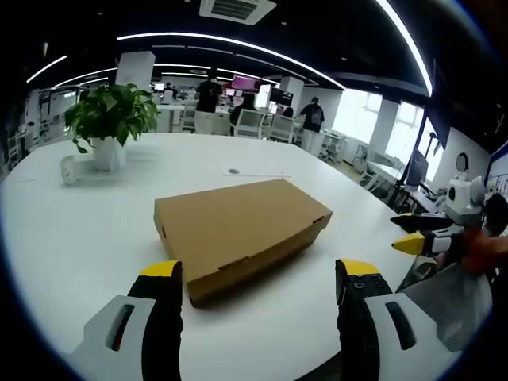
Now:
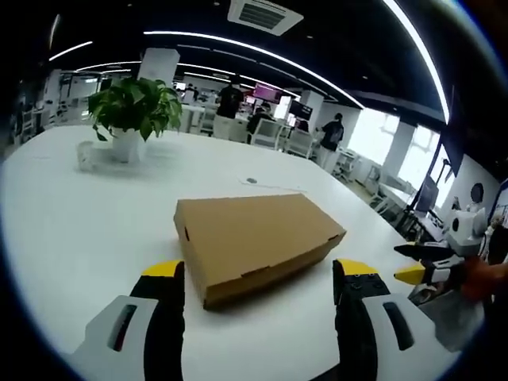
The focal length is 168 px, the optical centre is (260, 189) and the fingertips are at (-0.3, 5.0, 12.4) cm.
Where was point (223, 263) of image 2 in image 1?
[200, 257]
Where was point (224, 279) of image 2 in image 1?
[202, 274]
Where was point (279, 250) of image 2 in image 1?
[259, 238]
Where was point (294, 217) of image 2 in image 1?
[275, 203]
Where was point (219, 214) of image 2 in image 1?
[196, 208]
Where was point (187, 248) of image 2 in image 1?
[167, 246]
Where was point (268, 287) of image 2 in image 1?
[254, 279]
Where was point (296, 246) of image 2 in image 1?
[278, 233]
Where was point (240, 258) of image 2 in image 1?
[219, 250]
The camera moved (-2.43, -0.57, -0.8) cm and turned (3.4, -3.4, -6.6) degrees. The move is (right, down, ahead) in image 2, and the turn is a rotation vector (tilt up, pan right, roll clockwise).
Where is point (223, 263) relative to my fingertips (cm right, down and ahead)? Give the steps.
Same point in image 1: (200, 257)
Lens distortion: too large to triangulate
Depth by eye ≈ 17.6 cm
Right of the camera ≈ -4.2 cm
Down from the camera ≈ 8.5 cm
Offset = (right, down, depth) − fingertips = (-4.2, 8.5, 17.6) − (-0.3, 5.0, 12.4) = (-3.9, 3.5, 5.2) cm
Between the fingers? no
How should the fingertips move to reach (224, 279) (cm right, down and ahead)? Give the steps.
Same point in image 1: (202, 274)
Lens distortion: too large to triangulate
Depth by eye ≈ 15.8 cm
Right of the camera ≈ -3.9 cm
Down from the camera ≈ 9.6 cm
Offset = (right, down, depth) − fingertips = (-3.9, 9.6, 15.8) − (-0.3, 5.0, 12.4) = (-3.6, 4.6, 3.4) cm
Between the fingers? no
